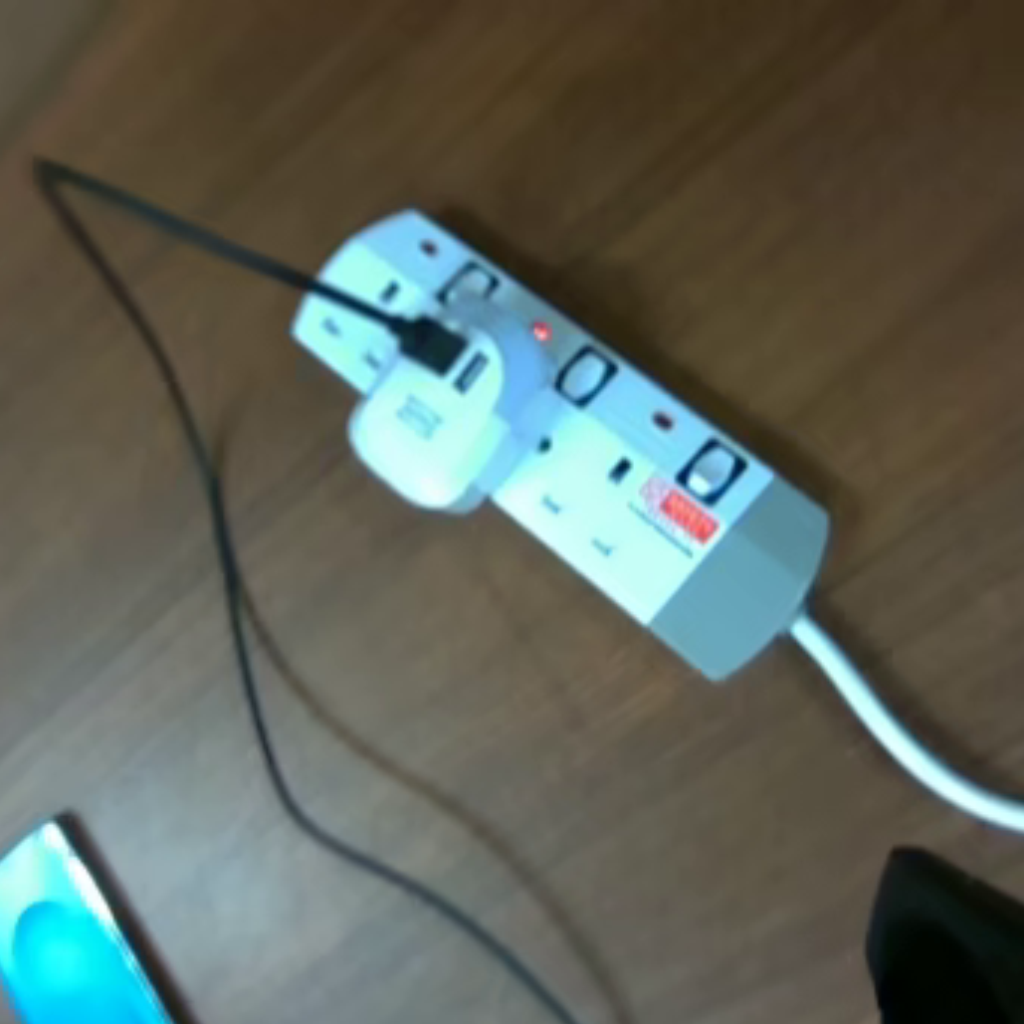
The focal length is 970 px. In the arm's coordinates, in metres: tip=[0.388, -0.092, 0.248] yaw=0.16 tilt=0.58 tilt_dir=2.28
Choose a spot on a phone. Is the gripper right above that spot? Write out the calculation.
Phone: at (52, 929)
Where the gripper would land: (653, 675)
Gap right in the picture ≈ -0.256 m
Gap up in the picture ≈ -0.120 m
Picture right, in the arm's axes = (cos(yaw), sin(yaw)) = (cos(0.16), sin(0.16)) = (0.987, 0.159)
Picture up, in the arm's axes = (-sin(yaw), cos(yaw)) = (-0.159, 0.987)
Move = gap right × picture right + gap up × picture up = -0.256 × (0.987, 0.159) + (-0.120) × (-0.159, 0.987) = (-0.234, -0.159) m
New position = tip + move = (0.388, -0.092) + (-0.234, -0.159) = (0.154, -0.251) m
Length of the move = √((-0.234)² + (-0.159)²) = 0.283 m
Lined up (within 0.02 m)? 0.283 ≥ 0.02, so no
